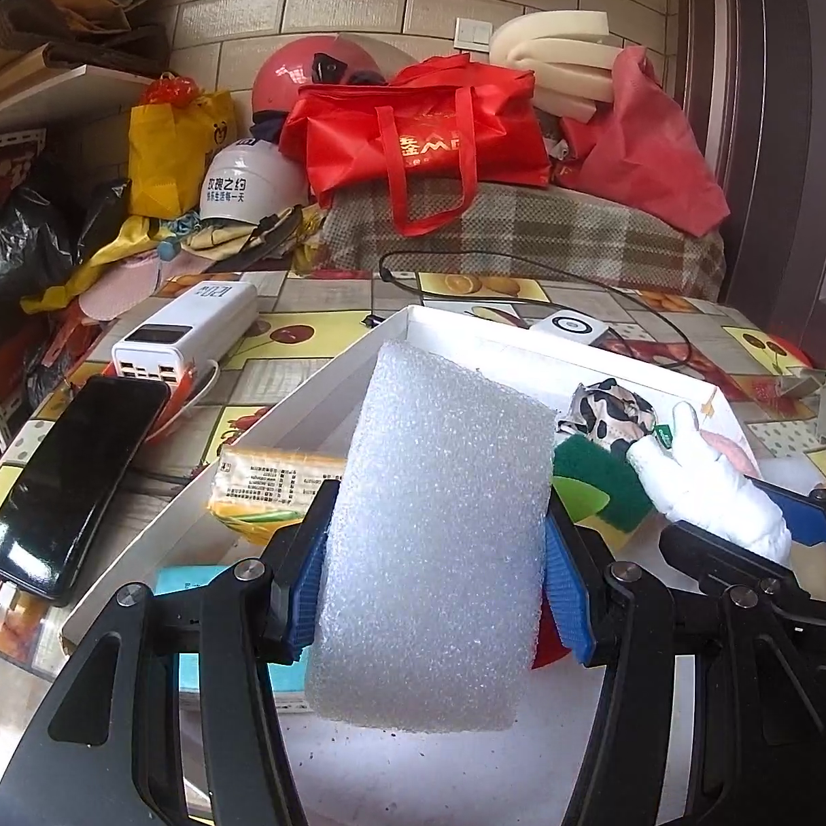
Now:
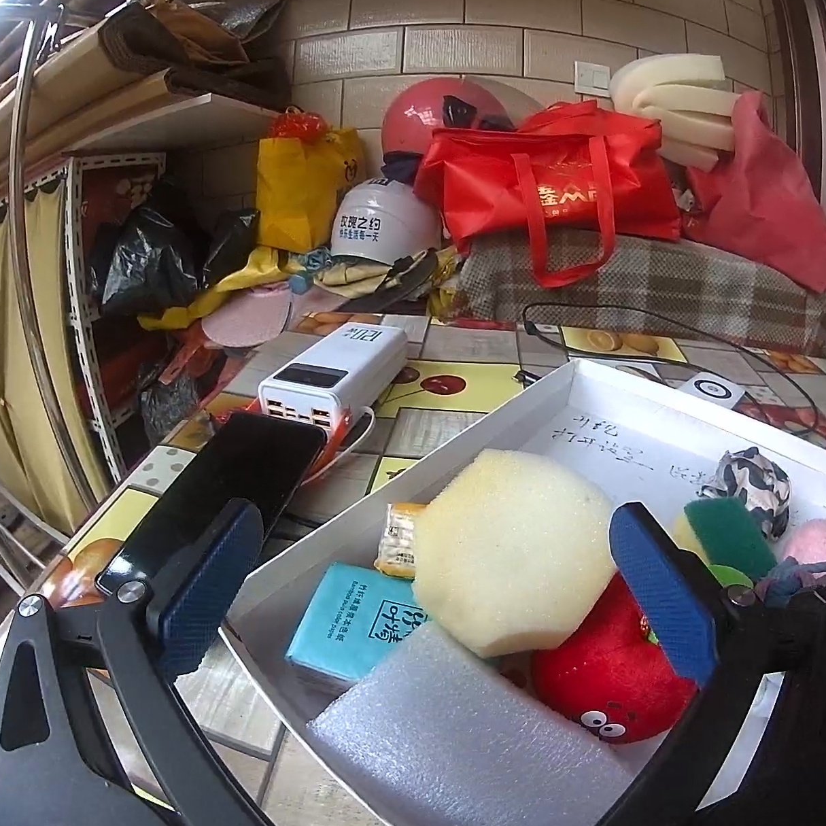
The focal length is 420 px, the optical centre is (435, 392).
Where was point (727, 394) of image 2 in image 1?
[587, 329]
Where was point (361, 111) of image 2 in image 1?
[236, 73]
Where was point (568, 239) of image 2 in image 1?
[430, 188]
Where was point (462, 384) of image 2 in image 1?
[310, 332]
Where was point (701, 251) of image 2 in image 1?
[571, 196]
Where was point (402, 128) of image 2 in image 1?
[272, 87]
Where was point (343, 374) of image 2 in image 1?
[187, 329]
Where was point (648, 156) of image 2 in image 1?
[519, 105]
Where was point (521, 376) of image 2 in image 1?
[369, 320]
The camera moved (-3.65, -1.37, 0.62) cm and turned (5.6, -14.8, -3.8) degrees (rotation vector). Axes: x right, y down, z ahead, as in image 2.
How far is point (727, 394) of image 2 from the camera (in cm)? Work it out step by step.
In image 1: (587, 329)
Lens distortion: too large to triangulate
Depth by eye ≈ 33.5 cm
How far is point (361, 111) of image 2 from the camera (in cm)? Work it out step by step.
In image 1: (236, 73)
Lens distortion: too large to triangulate
Depth by eye ≈ 79.6 cm
